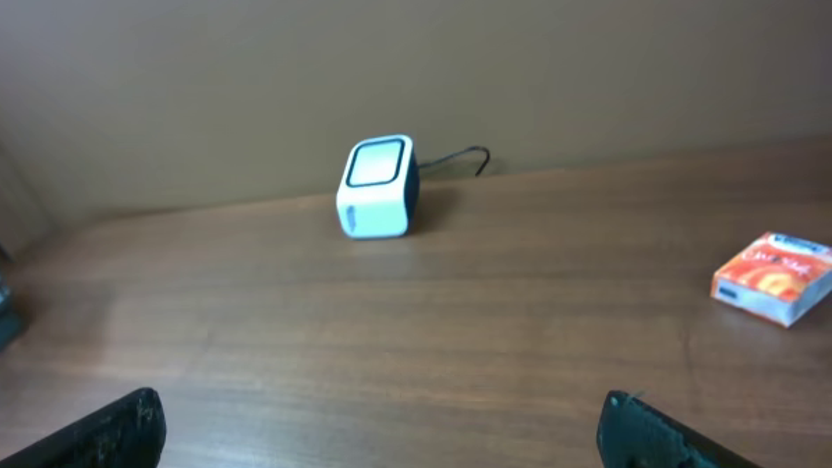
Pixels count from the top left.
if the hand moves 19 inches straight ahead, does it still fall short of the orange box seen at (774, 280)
No.

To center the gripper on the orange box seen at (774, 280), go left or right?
Right.

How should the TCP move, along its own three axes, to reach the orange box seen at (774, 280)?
11.0 inches to the right; 3.3 inches down; 8.3 inches forward.

